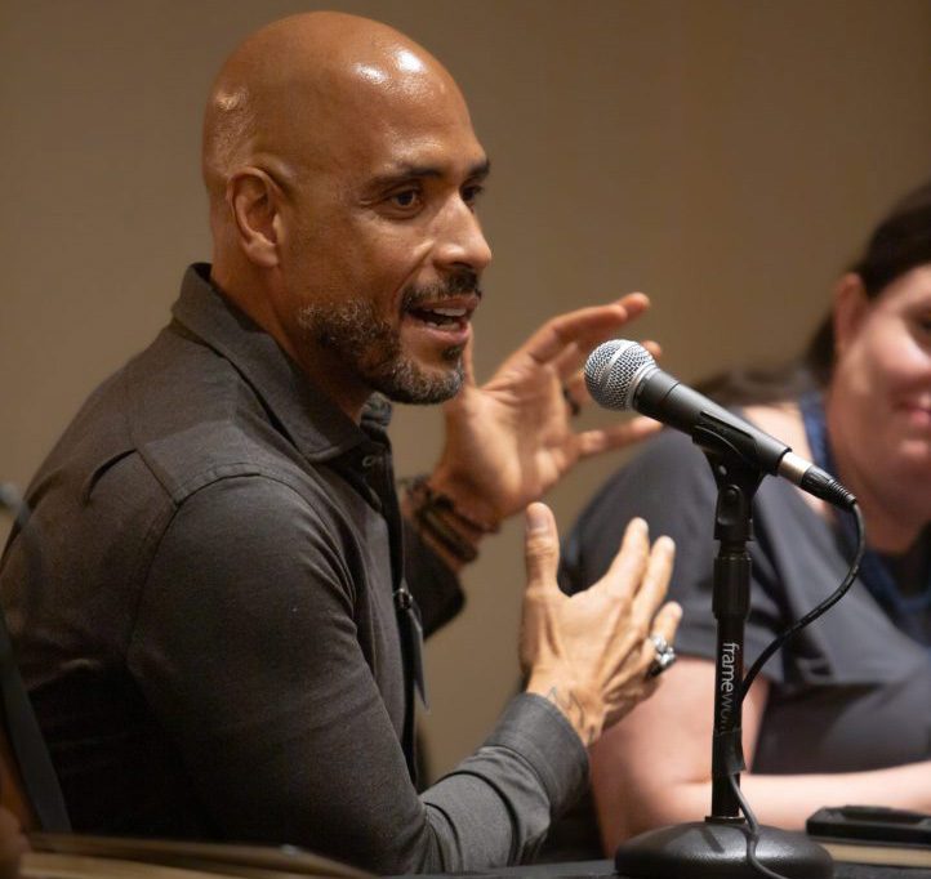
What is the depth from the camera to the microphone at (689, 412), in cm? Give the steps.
Opposite edges: (585, 381), (854, 497)
Physical size parallel to the image plane ≈ 18.1 cm
Apparent size = √((854 - 585)² + (497 - 381)²) = 293 px
Focal length ≈ 7650 px
Distance from the camera = focal length × physical size / apparent size = 7650 × 18.1 / 293 = 472.6 cm
